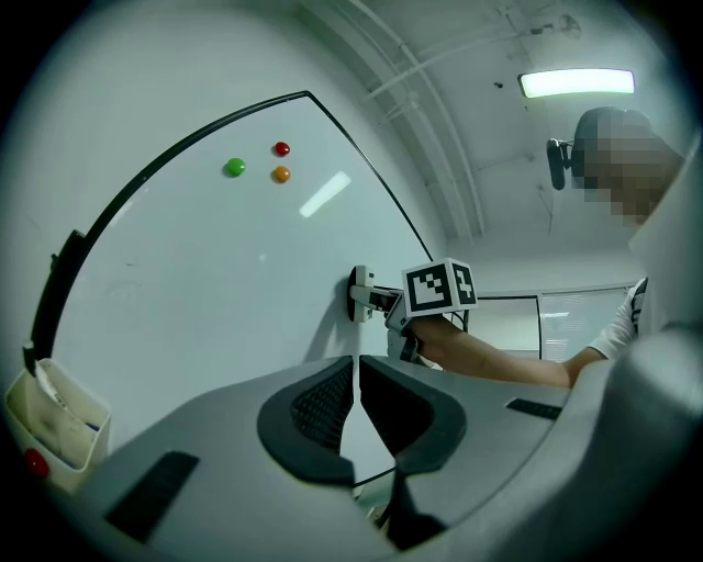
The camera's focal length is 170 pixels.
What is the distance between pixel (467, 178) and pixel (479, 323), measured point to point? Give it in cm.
204.6
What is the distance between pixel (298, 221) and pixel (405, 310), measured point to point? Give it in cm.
23.3
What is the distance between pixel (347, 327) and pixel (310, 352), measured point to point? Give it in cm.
9.7
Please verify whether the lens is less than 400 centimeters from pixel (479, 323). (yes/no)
yes
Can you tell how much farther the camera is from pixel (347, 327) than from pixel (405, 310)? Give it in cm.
13.2
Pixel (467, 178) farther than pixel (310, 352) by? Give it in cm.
140.0
